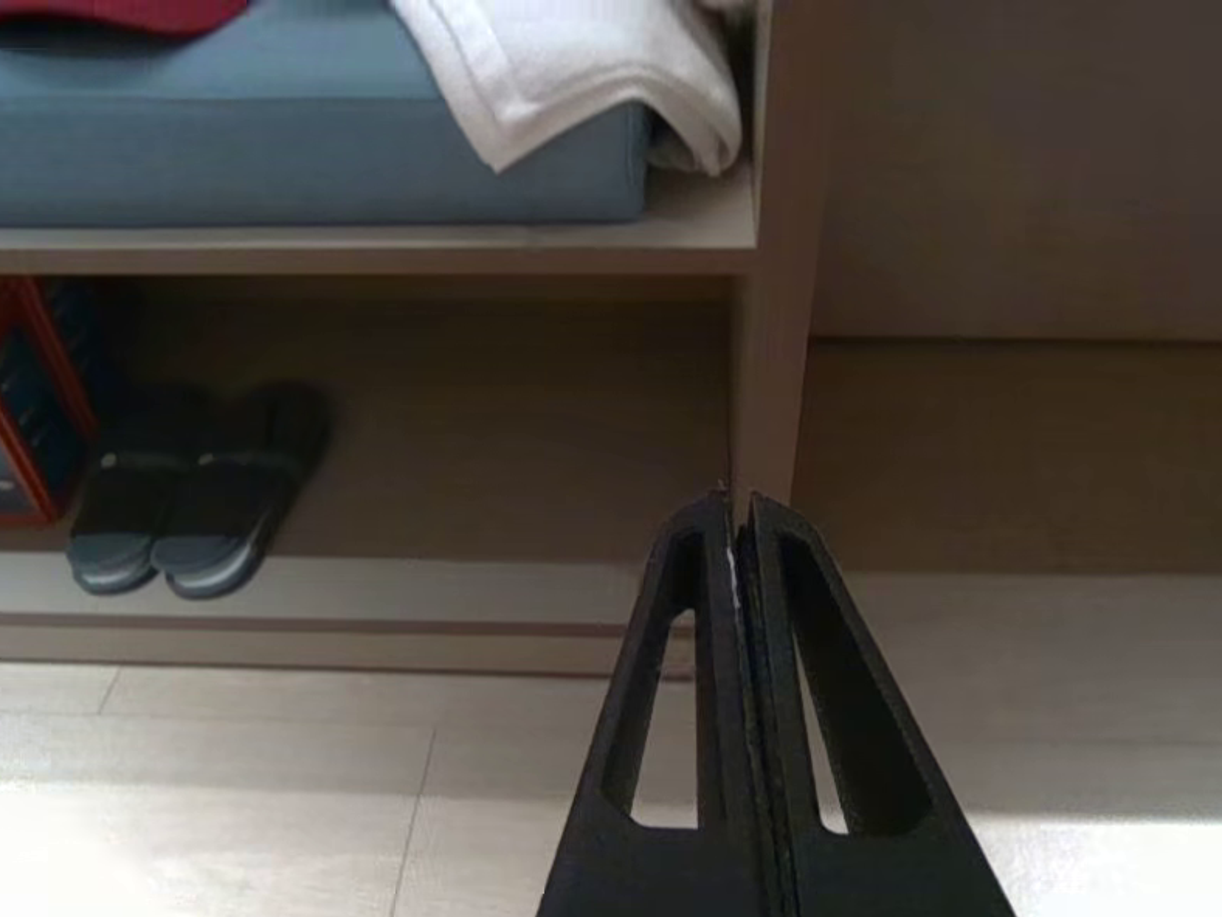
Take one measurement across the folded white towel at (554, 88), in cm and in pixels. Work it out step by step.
Real span ≈ 18.3 cm
Endpoints: (439, 88), (735, 88)
Span in the image = 735 - 439 = 296 px
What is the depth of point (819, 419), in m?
1.142
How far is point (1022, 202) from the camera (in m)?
1.120
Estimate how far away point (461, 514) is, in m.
0.963
